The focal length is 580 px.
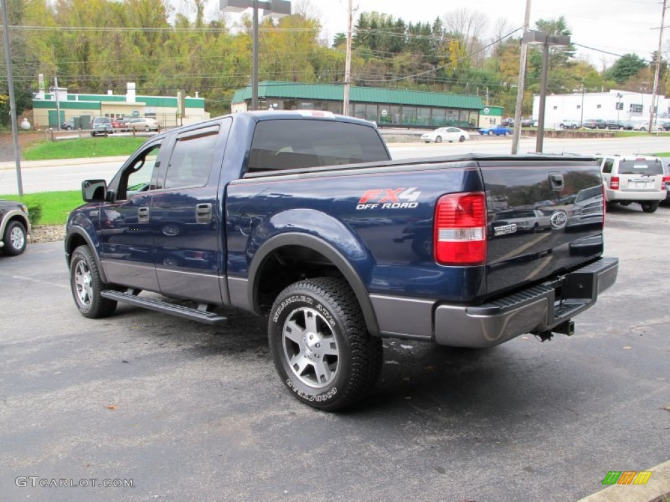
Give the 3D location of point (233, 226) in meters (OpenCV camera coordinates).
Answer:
(-0.75, -0.18, 4.34)

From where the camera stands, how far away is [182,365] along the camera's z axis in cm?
487

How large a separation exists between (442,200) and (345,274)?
0.80 m

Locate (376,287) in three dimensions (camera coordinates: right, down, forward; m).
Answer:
(0.25, 0.22, 3.46)

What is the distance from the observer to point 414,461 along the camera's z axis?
3.28 metres

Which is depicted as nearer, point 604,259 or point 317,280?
point 317,280

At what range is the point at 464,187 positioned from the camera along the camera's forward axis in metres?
3.11

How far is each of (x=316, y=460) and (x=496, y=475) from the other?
99 centimetres

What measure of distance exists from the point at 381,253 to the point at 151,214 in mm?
2610

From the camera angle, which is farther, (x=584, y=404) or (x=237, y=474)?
(x=584, y=404)

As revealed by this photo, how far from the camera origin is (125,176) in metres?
5.86

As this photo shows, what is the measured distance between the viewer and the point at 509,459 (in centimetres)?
328

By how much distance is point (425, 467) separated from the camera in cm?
321

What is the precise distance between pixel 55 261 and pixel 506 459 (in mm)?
8975

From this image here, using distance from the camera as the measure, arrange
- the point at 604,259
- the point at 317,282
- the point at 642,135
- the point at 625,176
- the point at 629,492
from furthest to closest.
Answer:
the point at 642,135 → the point at 625,176 → the point at 604,259 → the point at 317,282 → the point at 629,492

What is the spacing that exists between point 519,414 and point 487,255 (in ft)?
4.34

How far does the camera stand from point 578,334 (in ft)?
18.4

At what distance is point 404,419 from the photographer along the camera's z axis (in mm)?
3814

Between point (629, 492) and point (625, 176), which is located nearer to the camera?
point (629, 492)

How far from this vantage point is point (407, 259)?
3.30m

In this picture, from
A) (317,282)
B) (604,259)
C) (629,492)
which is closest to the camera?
(629,492)

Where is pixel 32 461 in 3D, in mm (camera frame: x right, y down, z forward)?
(-1719, 1199, 3312)

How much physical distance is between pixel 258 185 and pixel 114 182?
2.49 m
